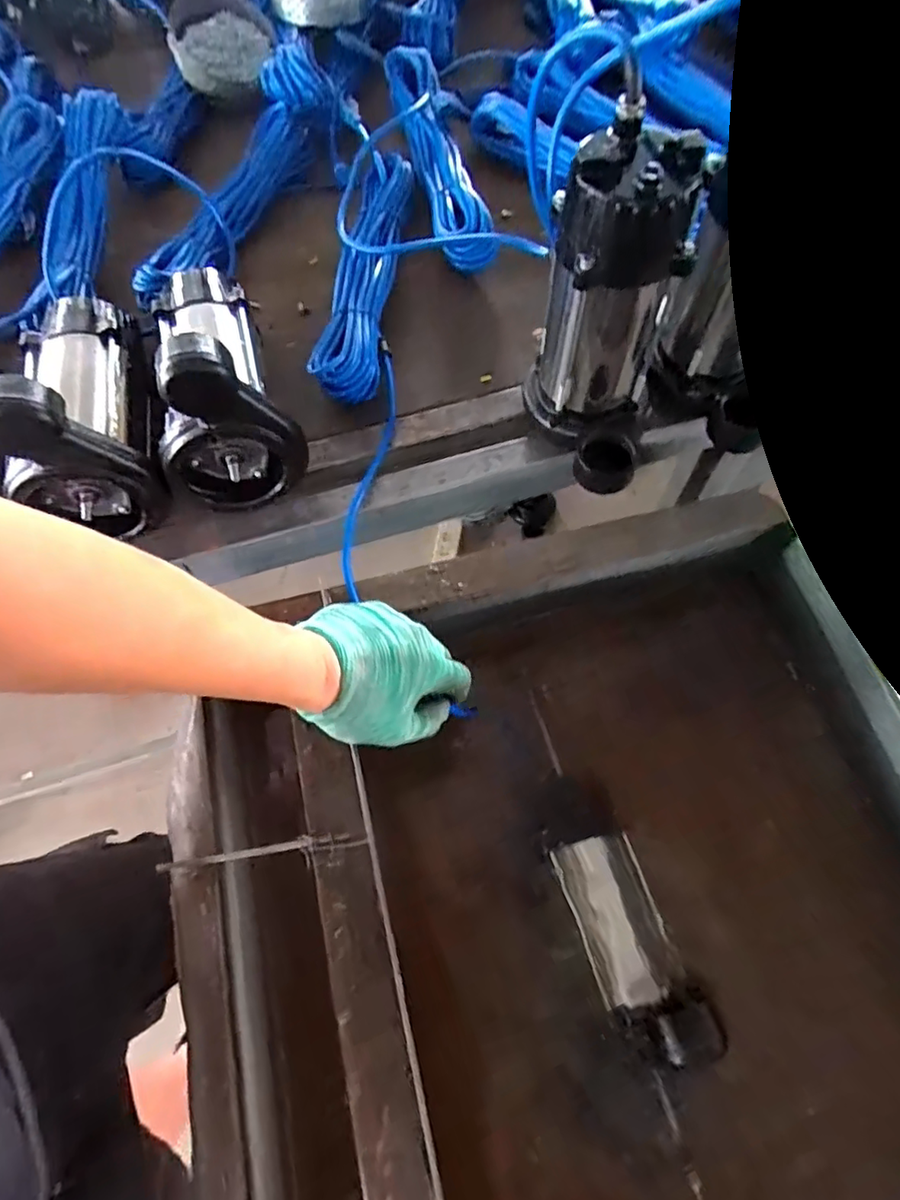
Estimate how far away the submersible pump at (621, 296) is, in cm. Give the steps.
Endpoints: (689, 132), (586, 489)
Actual size ≈ 31.3 cm
Size in the image = √((689 − 586)² + (489 − 132)²) = 372 px
Focal length ≈ 580 px
Distance = focal length × actual size ÷ size in the image = 580 × 31.3 ÷ 372 = 48.8 cm
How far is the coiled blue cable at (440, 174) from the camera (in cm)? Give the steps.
Endpoints: (402, 46), (478, 271)
Actual size ≈ 29.5 cm
Size in the image = √((478 − 402)² + (271 − 46)²) = 237 px
Distance = focal length × actual size ÷ size in the image = 580 × 29.5 ÷ 237 = 72.2 cm
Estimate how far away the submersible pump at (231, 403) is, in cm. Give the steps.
Endpoints: (174, 273), (270, 502)
Actual size ≈ 22.8 cm
Size in the image = √((270 − 174)² + (502 − 273)²) = 248 px
Distance = focal length × actual size ÷ size in the image = 580 × 22.8 ÷ 248 = 53.3 cm
